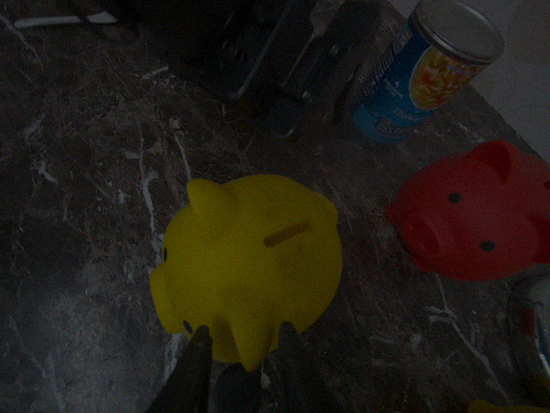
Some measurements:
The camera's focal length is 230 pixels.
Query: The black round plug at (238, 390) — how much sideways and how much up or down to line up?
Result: Left 0.005 m; down 0.097 m
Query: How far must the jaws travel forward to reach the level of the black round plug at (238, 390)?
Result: 0.030 m
